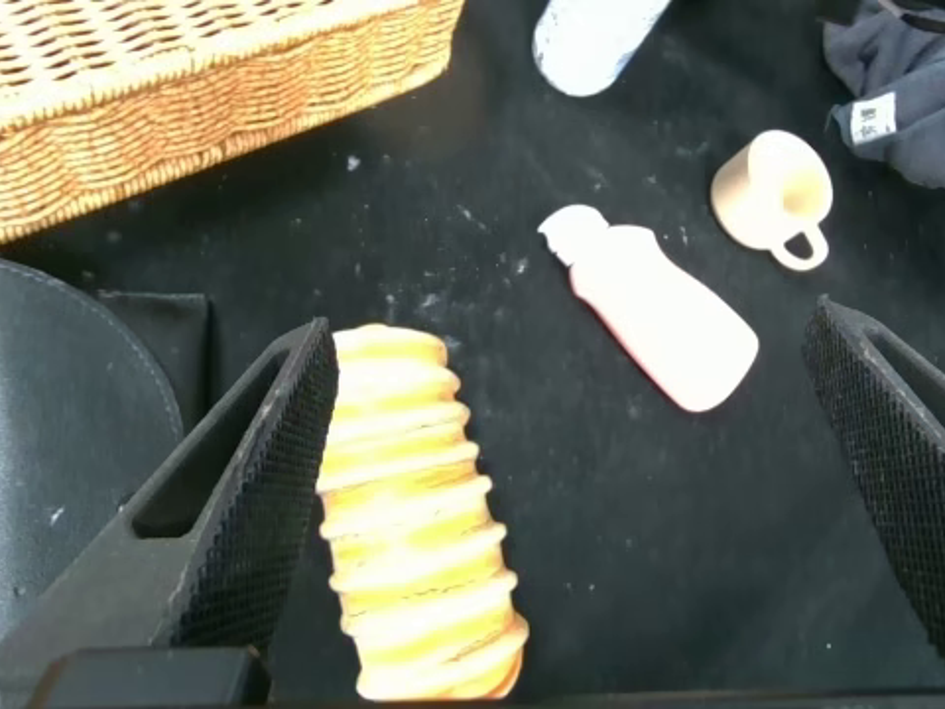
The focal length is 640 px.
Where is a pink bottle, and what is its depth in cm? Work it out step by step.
Position in the image: (682, 333)
Edges: (559, 211), (734, 386)
Size in pixels = √((734 - 559)² + (386 - 211)²) = 247 px
Real size ≈ 11.6 cm
Distance from the camera = focal length × real size / size in pixels = 640 × 11.6 / 247 = 30.1 cm
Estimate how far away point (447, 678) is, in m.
0.211
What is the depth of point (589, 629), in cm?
26.8
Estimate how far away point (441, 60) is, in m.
0.311
